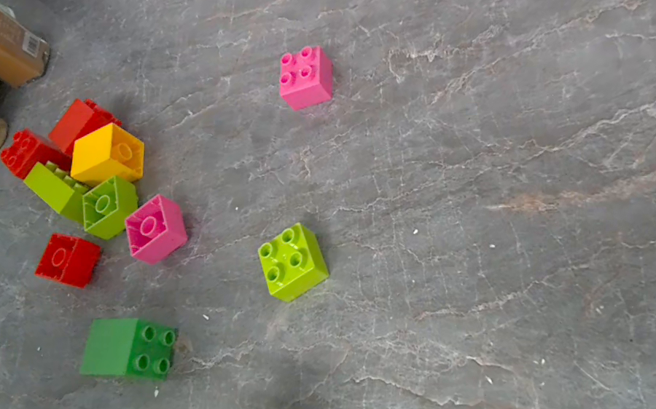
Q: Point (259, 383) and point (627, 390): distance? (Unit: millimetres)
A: 201 mm
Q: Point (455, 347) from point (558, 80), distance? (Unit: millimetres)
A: 159 mm
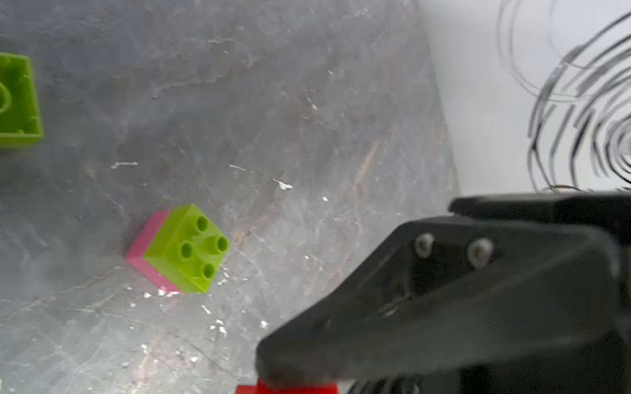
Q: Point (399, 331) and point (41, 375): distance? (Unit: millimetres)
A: 169 mm
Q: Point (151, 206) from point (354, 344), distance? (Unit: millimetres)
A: 172 mm
